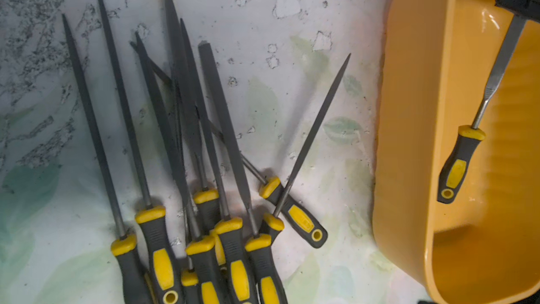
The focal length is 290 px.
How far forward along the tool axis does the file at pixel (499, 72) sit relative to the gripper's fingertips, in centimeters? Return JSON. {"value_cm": 13.6}
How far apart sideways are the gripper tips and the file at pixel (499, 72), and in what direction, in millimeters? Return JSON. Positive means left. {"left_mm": -153}
